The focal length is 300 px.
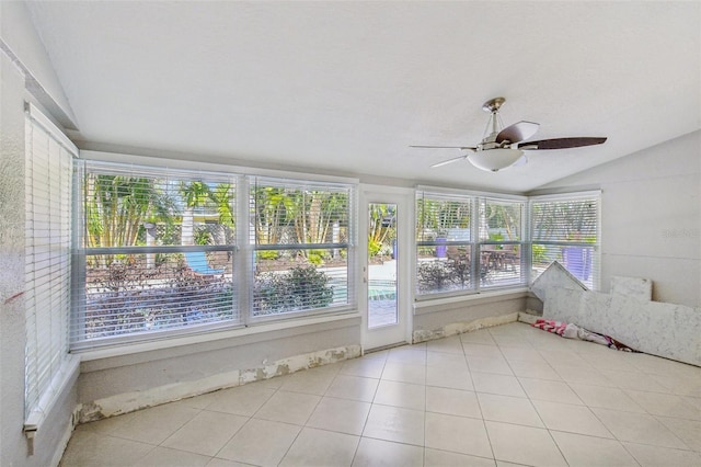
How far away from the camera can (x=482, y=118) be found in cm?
260

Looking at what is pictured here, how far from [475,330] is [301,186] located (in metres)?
3.38

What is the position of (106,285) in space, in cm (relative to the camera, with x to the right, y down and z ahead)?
(-196, 42, 243)

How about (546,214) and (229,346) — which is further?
(546,214)

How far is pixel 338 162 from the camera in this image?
3271mm

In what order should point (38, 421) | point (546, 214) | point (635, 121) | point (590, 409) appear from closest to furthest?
point (38, 421), point (590, 409), point (635, 121), point (546, 214)

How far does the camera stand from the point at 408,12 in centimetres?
147

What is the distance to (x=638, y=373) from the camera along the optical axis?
10.5 feet

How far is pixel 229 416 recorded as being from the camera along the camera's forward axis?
246 cm

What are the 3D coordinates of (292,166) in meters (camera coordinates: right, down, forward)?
(-0.61, -0.72, 3.23)

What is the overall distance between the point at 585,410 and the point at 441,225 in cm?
248

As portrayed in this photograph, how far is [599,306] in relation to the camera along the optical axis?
4180mm

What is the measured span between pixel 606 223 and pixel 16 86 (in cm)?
582

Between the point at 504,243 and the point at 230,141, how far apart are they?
170 inches

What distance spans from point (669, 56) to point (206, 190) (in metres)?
3.69

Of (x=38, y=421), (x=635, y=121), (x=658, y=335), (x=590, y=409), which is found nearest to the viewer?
(x=38, y=421)

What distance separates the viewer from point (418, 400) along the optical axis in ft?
8.87

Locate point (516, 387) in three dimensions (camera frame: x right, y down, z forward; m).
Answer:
(1.60, 1.49, 2.93)

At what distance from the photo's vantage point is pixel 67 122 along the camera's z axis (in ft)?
6.67

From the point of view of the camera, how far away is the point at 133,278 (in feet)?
8.27

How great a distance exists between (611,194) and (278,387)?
4.89 m

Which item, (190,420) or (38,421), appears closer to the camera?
(38,421)

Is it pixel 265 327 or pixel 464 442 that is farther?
pixel 265 327
